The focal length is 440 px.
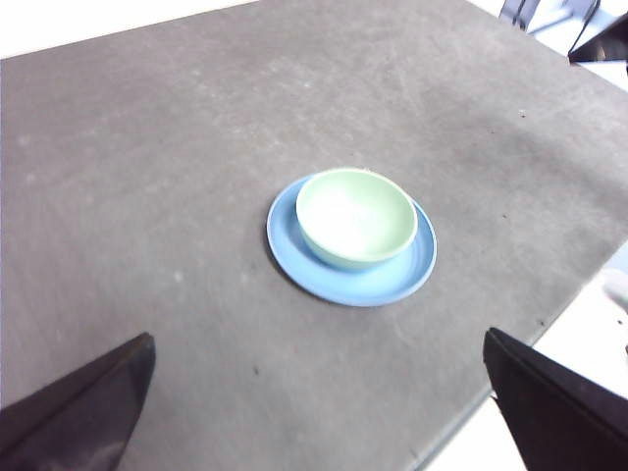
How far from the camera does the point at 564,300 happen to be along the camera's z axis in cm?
52.8

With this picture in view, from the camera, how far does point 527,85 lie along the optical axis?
0.833 meters

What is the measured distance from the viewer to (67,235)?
0.489 metres

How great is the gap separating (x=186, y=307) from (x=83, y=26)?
1.792 ft

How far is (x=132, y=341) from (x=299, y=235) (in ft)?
1.342

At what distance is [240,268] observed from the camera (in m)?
0.492

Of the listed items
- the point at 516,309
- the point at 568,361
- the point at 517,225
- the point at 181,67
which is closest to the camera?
the point at 568,361

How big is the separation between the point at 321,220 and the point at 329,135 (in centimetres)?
17.4

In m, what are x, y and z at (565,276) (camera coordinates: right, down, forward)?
(0.301, 0.050, 0.552)

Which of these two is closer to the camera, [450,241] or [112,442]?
[112,442]

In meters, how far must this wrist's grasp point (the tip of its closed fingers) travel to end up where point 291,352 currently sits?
0.328

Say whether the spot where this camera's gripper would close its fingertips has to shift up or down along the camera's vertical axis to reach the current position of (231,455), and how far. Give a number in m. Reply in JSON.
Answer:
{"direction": "down", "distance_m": 0.155}

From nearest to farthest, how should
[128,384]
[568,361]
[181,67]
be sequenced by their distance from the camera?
[128,384] → [568,361] → [181,67]

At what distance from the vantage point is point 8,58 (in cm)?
67.3

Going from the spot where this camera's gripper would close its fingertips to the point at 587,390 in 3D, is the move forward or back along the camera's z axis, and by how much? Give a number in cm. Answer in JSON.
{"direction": "back", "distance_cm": 3.6}

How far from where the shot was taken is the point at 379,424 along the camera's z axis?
408mm

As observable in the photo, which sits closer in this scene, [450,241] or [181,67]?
[450,241]

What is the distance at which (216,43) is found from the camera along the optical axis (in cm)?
77.9

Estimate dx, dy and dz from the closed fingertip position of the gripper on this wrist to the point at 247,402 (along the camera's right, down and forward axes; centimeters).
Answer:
(-6.7, 12.1, 28.0)

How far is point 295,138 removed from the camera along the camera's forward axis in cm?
65.0

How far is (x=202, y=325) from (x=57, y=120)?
377 mm

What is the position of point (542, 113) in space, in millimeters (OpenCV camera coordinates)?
(384, -214, 780)

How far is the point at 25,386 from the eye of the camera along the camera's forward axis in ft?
1.267

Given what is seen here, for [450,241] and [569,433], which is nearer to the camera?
[569,433]

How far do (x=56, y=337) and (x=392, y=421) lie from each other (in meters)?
0.321

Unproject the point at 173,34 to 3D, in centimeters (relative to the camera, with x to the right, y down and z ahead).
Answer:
(-25.7, -35.0, 77.7)

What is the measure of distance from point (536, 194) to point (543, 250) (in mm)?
105
